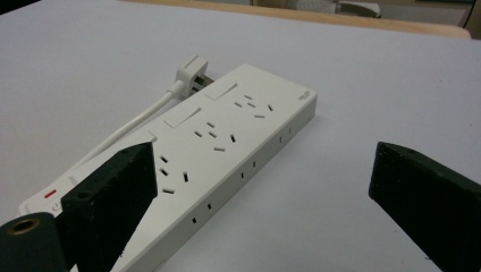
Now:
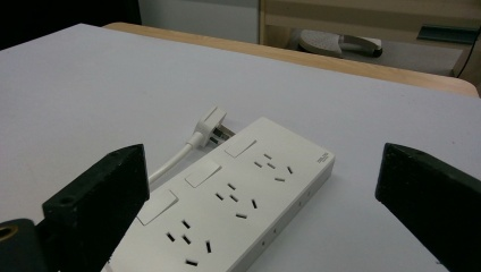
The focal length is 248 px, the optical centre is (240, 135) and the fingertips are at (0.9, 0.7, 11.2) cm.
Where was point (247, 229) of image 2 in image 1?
[225, 160]
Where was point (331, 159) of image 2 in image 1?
[313, 96]
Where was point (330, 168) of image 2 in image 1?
[313, 106]
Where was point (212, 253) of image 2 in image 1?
[189, 182]
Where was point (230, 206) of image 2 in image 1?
[209, 142]
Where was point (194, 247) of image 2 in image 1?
[171, 178]
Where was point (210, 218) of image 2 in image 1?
[188, 152]
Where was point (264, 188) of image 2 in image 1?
[244, 125]
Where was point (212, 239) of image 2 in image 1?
[189, 171]
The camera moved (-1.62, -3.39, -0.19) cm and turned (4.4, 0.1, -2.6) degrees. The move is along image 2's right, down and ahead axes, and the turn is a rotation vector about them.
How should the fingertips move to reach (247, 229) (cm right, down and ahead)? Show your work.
Match in image 1: (225, 160)
Lens distortion: small
Corrected for the turn = (225, 160) rotated by (-4.4, -0.1, 2.6) degrees = (223, 179)
Shift in y = 179 - 229 = -50 px
Pixels from centre = 179 - 135 = 44 px
Depth = (focal length * move down - pixels from centre * move ahead) / shift = (248 * (-3.39) - 44 * (-0.19)) / (-50) = (-840.72 - (-8.36)) / (-50) = -832.36 / (-50) = 16.6 cm
Right of the camera = (x - centre x) * depth / focal length = (247 - 240) * 16.6 / 248 = 0.5 cm
Down from the camera = (y - centre y) * depth / focal length = (229 - 135) * 16.6 / 248 = 6.3 cm
From the fingertips = (right, down, depth) - fingertips = (0.5, 6.3, 16.6) - (0.9, 0.7, 11.2) = (-0.4, 5.6, 5.4) cm
Between the fingers? no
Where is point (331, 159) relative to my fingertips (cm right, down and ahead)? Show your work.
Match in image 1: (313, 96)
Lens distortion: small
Corrected for the turn = (313, 96) rotated by (-4.4, -0.1, 2.6) degrees = (313, 119)
Shift in y = 119 - 159 = -40 px
Pixels from centre = 119 - 135 = -16 px
Depth = (focal length * move down - pixels from centre * move ahead) / shift = (248 * (-3.39) - (-16) * (-0.19)) / (-40) = (-840.72 - 3.04) / (-40) = -843.76 / (-40) = 21.1 cm
Right of the camera ≈ 7.9 cm
Down from the camera ≈ 2.0 cm
From the fingertips = (right, down, depth) - fingertips = (7.9, 2.0, 21.1) - (0.9, 0.7, 11.2) = (7.0, 1.3, 9.9) cm
Between the fingers? no
